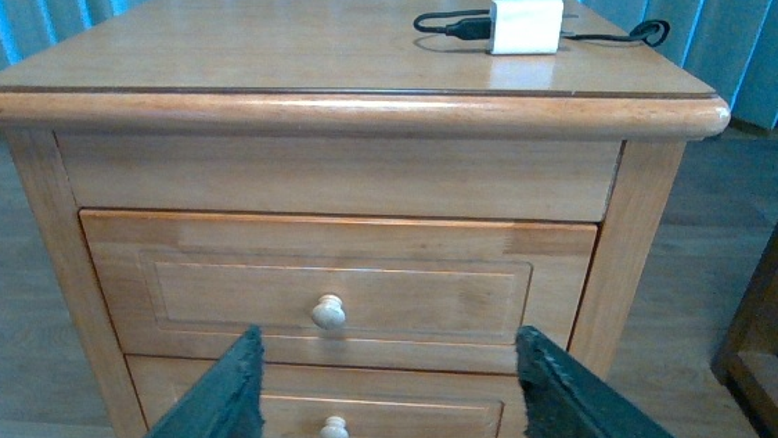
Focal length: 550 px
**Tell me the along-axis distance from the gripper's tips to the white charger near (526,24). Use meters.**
Around 0.329 meters forward.

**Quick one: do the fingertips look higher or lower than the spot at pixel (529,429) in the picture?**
In the picture, the fingertips appear higher than the spot at pixel (529,429).

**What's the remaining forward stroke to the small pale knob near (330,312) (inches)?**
Estimated 9.7 inches.

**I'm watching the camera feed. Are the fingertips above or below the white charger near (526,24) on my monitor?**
In the 2D image, the fingertips are below the white charger near (526,24).

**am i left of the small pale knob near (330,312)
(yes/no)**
No

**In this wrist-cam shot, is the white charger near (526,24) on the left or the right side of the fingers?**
Right.

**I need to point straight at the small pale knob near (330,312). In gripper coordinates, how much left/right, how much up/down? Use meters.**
Shift 0.013 meters left and 0.201 meters down.

